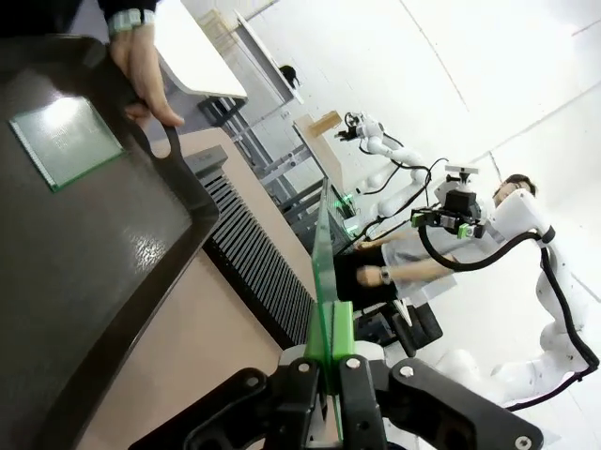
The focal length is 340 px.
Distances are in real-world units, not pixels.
how far between the spot at pixel x=24, y=250 and the spot at pixel x=275, y=120 -> around 364.5cm
In terms of depth, which comes first from the camera: the spot at pixel x=583, y=236 or the spot at pixel x=568, y=343? -> the spot at pixel x=568, y=343
Is the spot at pixel x=24, y=250 nearer the camera than the spot at pixel x=224, y=48, or is it the reverse? -> the spot at pixel x=24, y=250
